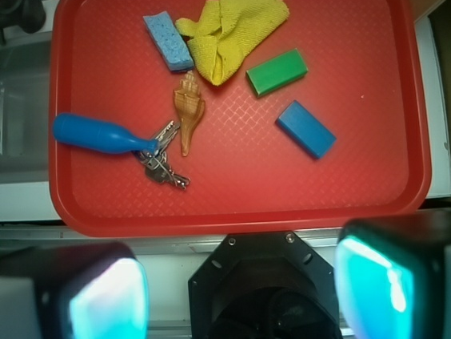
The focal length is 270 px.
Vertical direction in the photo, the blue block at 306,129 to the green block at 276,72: up.
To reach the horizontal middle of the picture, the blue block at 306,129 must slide left.
